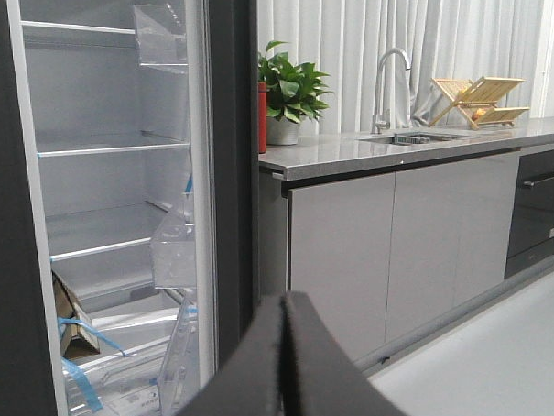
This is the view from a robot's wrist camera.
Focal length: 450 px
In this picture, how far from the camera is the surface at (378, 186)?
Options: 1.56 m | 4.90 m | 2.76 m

1.56 m

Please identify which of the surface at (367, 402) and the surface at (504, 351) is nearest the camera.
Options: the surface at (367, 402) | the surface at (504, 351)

the surface at (367, 402)

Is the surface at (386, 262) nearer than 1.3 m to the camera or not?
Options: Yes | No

No

